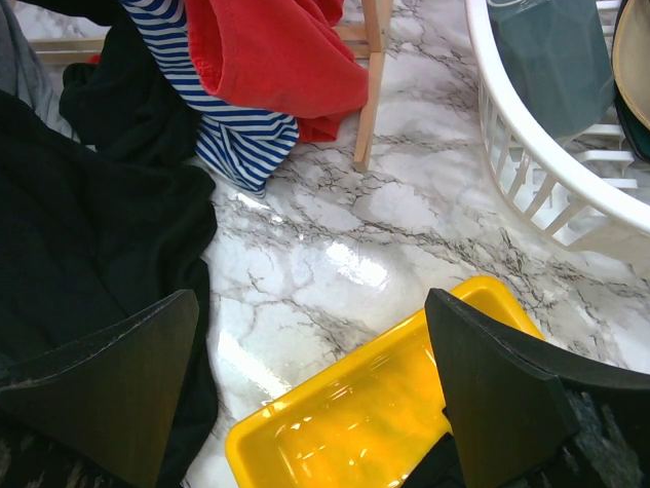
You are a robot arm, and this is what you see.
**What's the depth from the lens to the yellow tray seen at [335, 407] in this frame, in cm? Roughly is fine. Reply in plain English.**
The yellow tray seen at [335, 407] lies at roughly 35 cm from the camera.

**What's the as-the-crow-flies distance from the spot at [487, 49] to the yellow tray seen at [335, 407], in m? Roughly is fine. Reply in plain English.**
The vector from the spot at [487, 49] to the yellow tray seen at [335, 407] has a length of 0.30 m.

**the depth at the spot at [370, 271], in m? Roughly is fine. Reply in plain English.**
From the lens, the spot at [370, 271] is about 0.38 m away.

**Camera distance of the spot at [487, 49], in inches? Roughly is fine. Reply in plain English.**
Measured from the camera, the spot at [487, 49] is 9 in away.

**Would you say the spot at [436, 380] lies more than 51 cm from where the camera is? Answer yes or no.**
no

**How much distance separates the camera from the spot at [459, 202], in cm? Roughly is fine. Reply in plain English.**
The estimated depth of the spot at [459, 202] from the camera is 38 cm.

